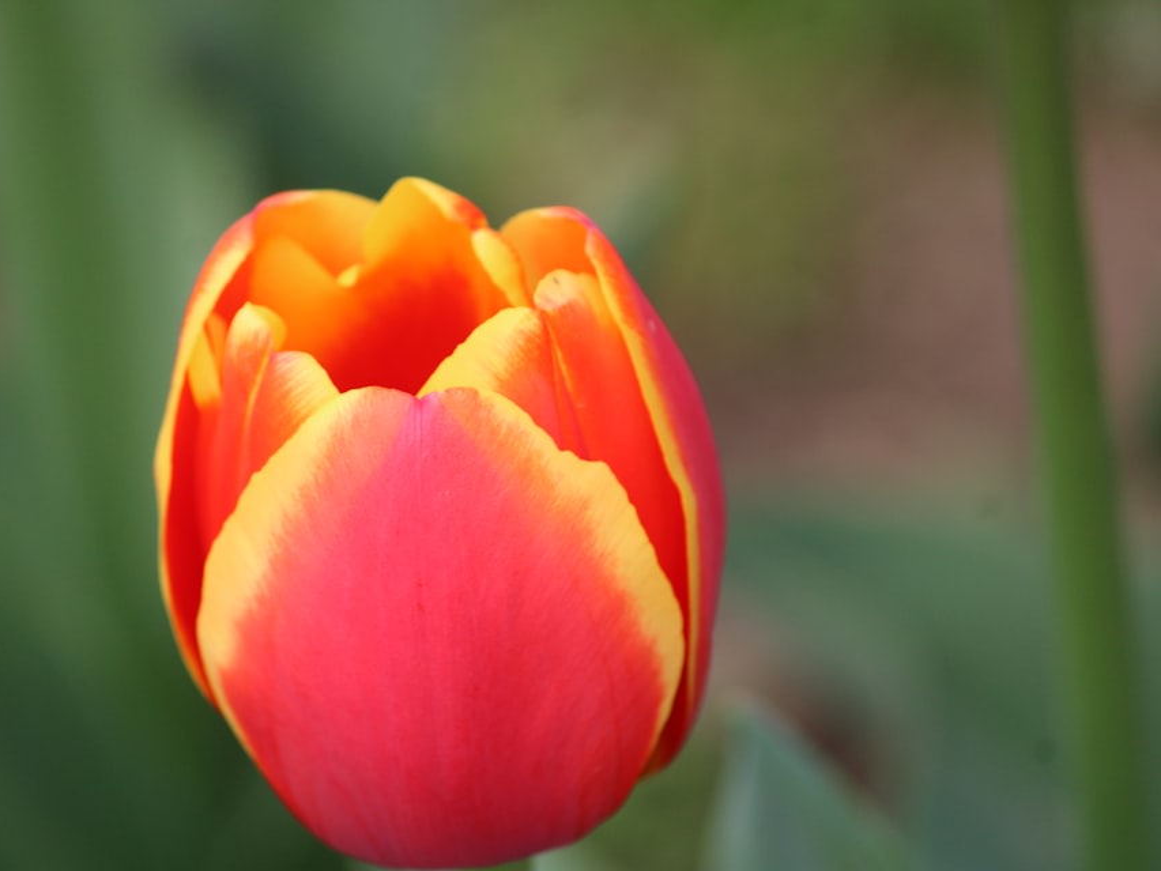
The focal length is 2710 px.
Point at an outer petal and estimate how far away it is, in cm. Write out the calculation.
Pixel: (668, 425)
Endpoints: (579, 212), (677, 751)
Span in pixels = sqrt((677 - 579)^2 + (751 - 212)^2) = 548 px
Physical span ≈ 4.9 cm
Depth = focal length * physical span / span in pixels = 2710 * 4.9 / 548 = 24.2 cm
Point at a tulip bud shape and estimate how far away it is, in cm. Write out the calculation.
Pixel: (438, 523)
Endpoints: (357, 196), (515, 855)
Span in pixels = sqrt((515 - 357)^2 + (855 - 196)^2) = 678 px
Physical span ≈ 6.0 cm
Depth = focal length * physical span / span in pixels = 2710 * 6.0 / 678 = 24.0 cm
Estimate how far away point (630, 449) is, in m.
0.24
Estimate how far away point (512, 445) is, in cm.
23.0
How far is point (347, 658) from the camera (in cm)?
23.5
